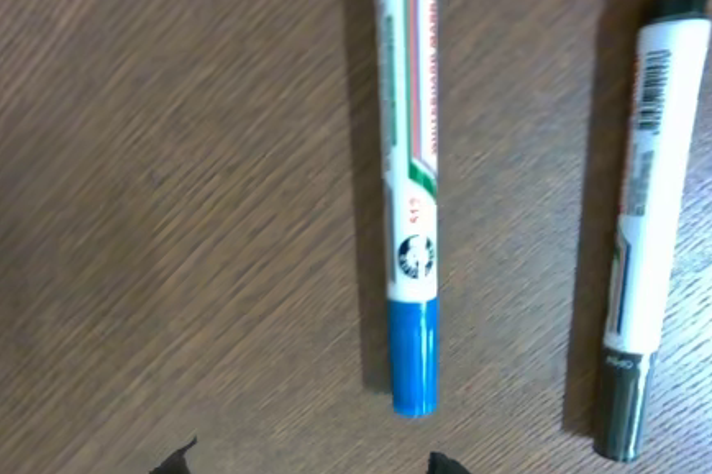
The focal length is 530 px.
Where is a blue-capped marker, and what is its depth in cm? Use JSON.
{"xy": [409, 192], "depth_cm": 15.1}
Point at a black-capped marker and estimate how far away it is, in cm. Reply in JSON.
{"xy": [647, 210], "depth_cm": 15.2}
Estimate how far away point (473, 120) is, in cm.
16.3
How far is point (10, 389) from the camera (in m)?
0.192
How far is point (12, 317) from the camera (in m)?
0.185
